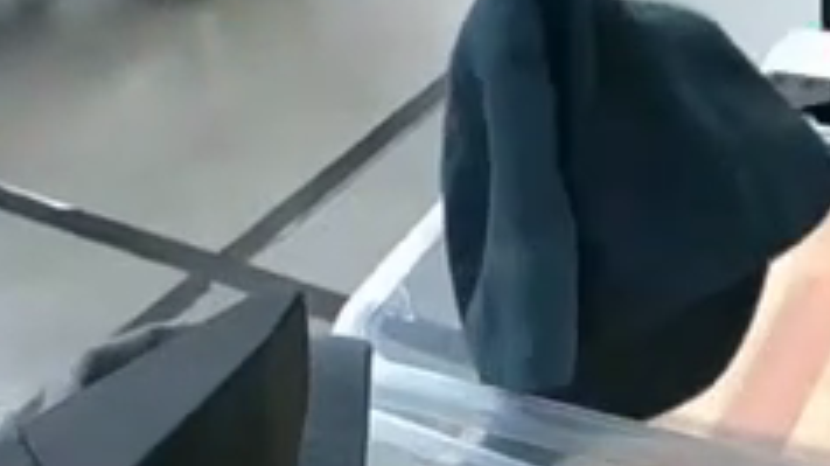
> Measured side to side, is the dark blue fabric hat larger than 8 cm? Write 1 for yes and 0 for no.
1
